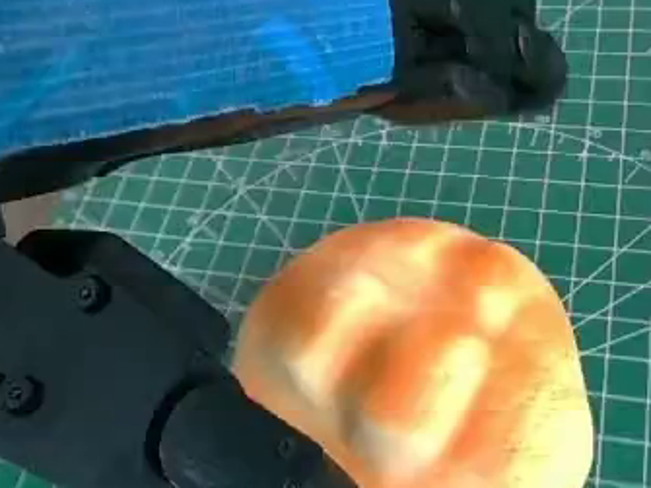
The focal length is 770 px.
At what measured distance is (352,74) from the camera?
8.2 centimetres

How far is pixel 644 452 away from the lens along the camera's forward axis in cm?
15.8

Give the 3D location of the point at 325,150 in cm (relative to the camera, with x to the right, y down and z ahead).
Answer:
(0.0, -2.8, 22.5)

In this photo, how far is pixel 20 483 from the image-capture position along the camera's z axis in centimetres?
19.2

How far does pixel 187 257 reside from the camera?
21.7 centimetres

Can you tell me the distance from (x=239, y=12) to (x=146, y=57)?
0.035ft

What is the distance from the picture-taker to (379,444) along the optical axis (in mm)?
121

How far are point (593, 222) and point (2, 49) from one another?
0.16m

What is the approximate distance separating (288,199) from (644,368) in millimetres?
105

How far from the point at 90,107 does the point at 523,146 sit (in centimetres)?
16.3

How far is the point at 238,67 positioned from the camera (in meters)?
0.07

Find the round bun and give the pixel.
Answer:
(416,407)

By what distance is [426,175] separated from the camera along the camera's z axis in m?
0.21

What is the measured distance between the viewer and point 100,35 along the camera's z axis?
6.3cm

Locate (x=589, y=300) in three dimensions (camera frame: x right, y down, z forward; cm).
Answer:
(6.4, 1.4, 17.9)
